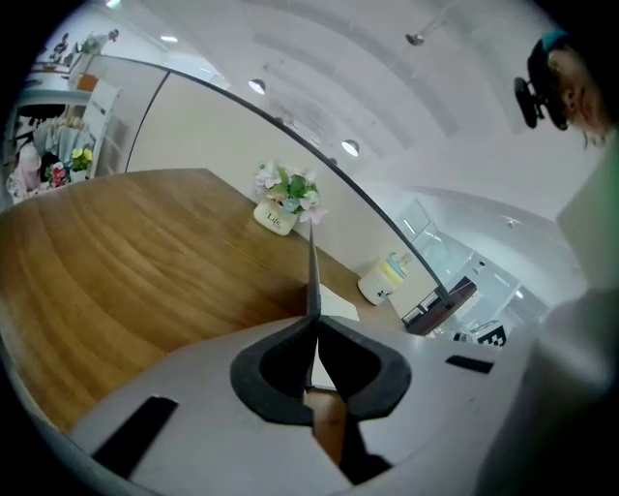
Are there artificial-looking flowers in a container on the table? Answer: Yes, there are.
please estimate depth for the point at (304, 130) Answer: 449cm
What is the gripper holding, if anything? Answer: It seems to be holding a thin, dark, upright object seen edge-on between its black fingers.
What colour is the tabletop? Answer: The tabletop is brown.
